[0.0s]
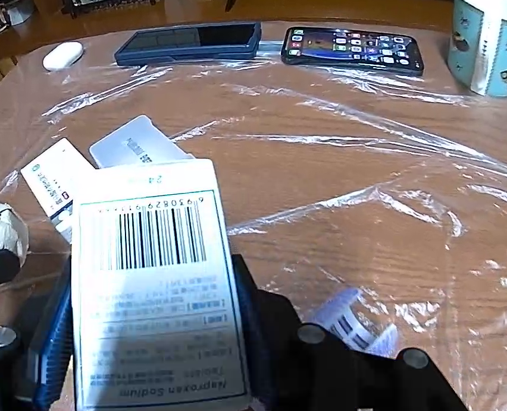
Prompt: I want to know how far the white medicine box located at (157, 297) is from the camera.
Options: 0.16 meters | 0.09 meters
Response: 0.09 meters

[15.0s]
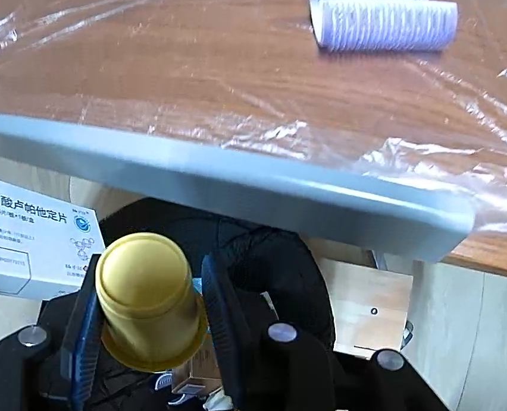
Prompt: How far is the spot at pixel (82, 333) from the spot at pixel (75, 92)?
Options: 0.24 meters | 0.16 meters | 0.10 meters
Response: 0.16 meters

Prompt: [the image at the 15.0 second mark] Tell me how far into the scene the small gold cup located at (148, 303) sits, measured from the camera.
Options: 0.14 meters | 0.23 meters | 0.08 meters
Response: 0.08 meters

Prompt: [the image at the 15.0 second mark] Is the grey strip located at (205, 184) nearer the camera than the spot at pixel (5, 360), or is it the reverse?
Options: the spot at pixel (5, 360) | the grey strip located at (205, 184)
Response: the spot at pixel (5, 360)

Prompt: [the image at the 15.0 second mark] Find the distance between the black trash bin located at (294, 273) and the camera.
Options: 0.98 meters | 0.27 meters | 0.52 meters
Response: 0.27 meters

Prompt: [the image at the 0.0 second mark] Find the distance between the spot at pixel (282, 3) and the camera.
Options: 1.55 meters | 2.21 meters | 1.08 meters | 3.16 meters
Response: 1.08 meters

